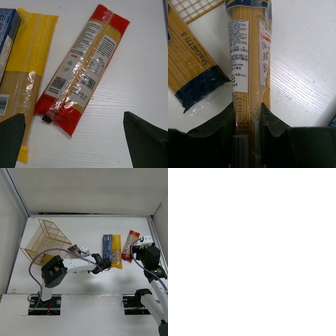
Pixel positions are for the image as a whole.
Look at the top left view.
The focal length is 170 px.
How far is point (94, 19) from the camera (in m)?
0.368
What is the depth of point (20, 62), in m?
0.317
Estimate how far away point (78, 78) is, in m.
0.320
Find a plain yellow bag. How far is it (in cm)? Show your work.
Position in the image: (23, 71)
Opposite edges: (1, 80), (39, 89)
Apparent span = √((39 - 1)² + (89 - 80)²) = 39 px
Physical span ≈ 7.0 cm
Distance = focal length · physical span / apparent span = 170 · 7.0 / 39 = 30.5 cm
